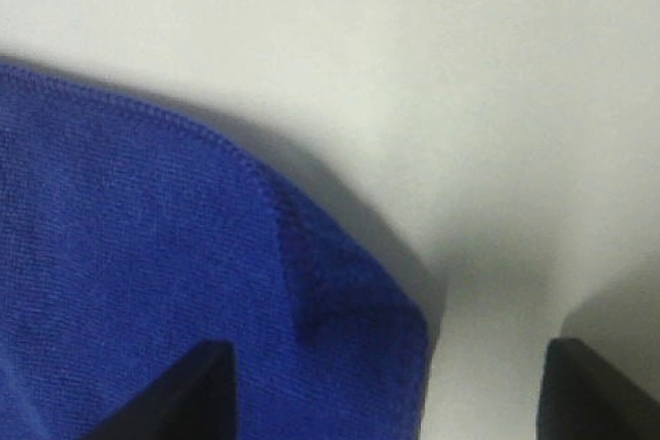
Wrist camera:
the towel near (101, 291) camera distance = 166 mm
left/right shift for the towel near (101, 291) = 68 mm to the left
